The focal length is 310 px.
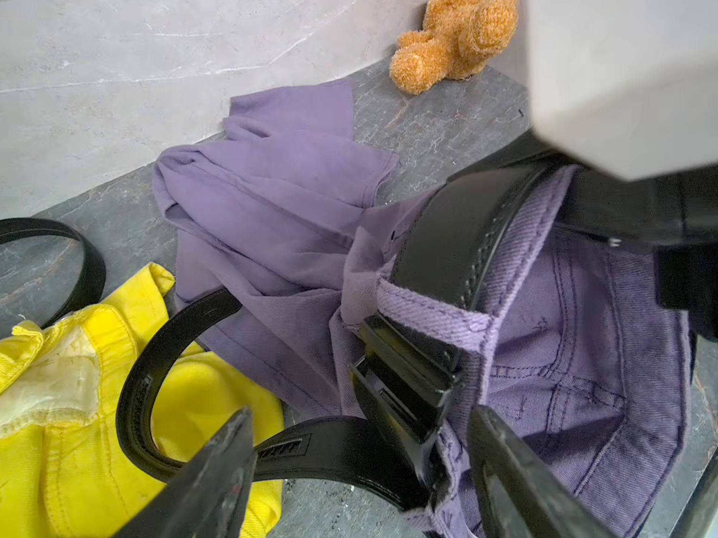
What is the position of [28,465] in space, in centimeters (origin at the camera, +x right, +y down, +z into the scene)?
(-22.8, 12.7, 22.3)

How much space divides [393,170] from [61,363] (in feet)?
1.42

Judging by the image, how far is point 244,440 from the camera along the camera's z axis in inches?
3.48

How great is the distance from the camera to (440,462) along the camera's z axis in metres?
0.10

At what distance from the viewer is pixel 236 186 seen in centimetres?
40.8

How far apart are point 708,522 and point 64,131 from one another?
0.79 metres

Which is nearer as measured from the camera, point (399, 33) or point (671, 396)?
point (671, 396)

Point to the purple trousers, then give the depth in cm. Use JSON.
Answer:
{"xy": [581, 356], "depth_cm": 17.6}

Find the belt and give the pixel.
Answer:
(442, 259)

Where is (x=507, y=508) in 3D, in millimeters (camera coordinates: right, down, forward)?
(34, 51, 72)

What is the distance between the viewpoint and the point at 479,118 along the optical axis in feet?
1.75

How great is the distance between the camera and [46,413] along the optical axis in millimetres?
243

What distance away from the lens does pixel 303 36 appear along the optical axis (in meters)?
0.52

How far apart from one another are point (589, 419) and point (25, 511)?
14.10 inches

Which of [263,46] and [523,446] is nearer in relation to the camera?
[523,446]

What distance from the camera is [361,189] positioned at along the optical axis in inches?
17.10

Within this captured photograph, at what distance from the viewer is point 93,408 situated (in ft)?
0.87

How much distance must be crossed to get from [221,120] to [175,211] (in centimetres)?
21.9

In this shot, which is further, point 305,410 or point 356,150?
point 356,150
